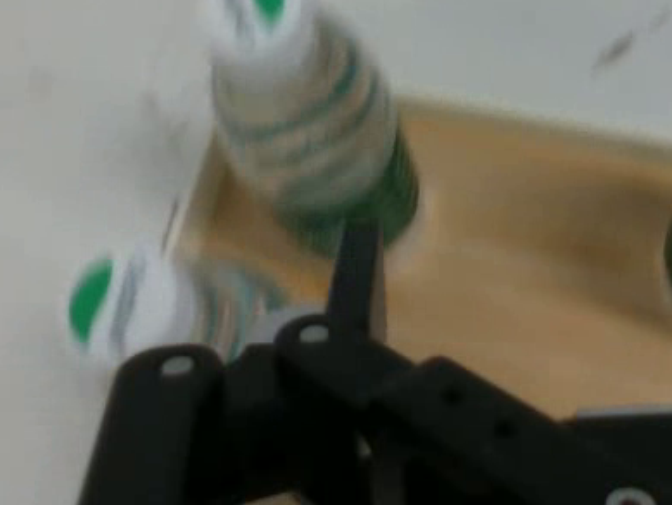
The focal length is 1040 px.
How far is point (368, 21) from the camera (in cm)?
50.9
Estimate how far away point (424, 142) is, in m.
0.476
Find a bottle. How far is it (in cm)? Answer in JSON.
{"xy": [310, 137], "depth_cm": 32.5}
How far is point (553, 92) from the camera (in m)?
0.484
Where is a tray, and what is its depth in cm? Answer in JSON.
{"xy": [526, 267], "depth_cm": 44.6}
